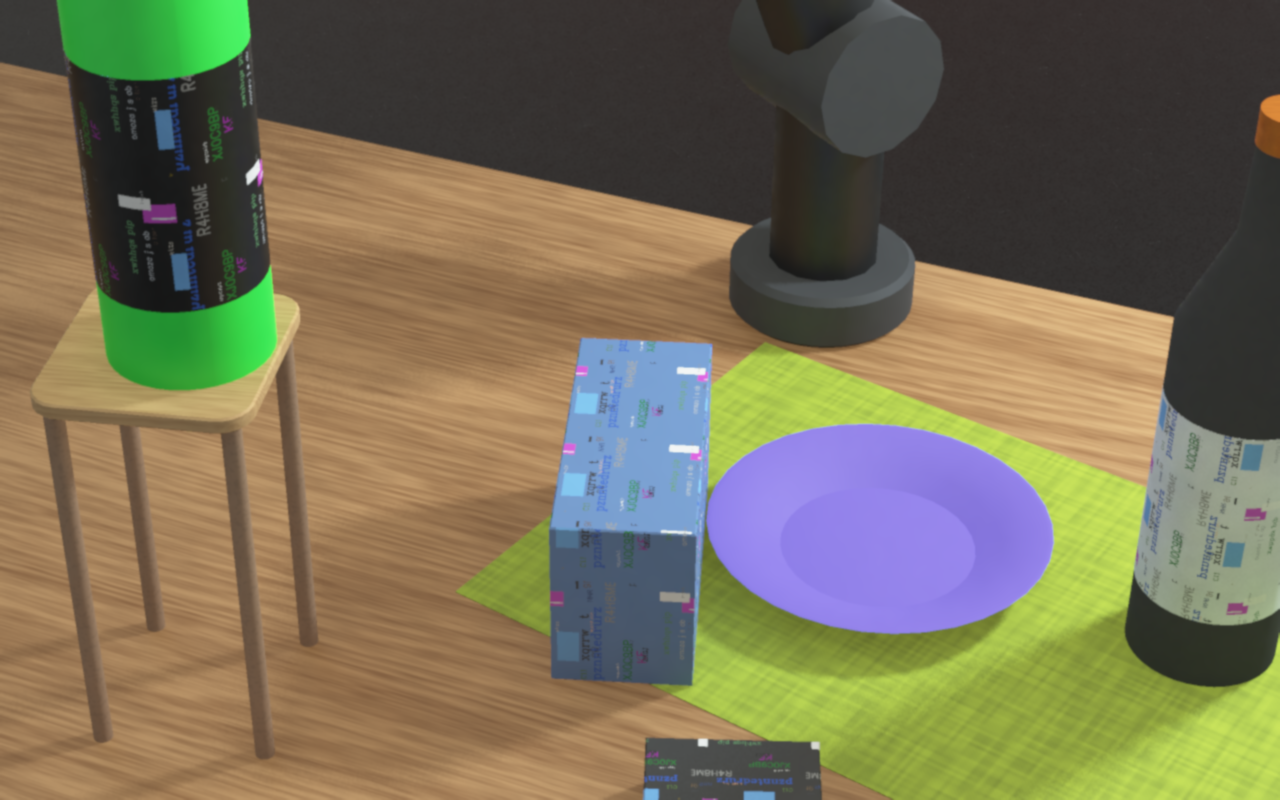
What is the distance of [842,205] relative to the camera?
1.417 metres

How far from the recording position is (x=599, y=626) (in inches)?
46.16

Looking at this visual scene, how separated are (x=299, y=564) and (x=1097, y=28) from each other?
2659mm

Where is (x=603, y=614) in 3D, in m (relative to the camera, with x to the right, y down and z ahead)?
(-0.018, 0.104, 1.168)

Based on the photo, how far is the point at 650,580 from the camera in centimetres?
115.4

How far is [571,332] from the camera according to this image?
1.460 metres

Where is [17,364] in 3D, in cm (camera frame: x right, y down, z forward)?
(-37.0, -2.1, 142.5)

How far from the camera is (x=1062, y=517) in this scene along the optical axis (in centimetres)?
130.9

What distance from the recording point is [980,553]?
1.273 metres

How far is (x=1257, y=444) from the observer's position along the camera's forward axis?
111.0 centimetres

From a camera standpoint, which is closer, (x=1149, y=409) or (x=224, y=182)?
(x=224, y=182)

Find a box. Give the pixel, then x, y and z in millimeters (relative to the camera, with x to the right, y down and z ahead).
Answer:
(631, 513), at (-4, 54, 1151)

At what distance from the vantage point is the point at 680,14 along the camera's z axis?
143.54 inches

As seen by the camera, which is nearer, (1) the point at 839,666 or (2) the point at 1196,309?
(2) the point at 1196,309

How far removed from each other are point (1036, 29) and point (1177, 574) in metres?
2.553

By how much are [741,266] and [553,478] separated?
0.680 ft

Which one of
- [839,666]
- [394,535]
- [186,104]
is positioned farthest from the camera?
[394,535]

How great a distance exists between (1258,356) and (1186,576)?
13.0cm
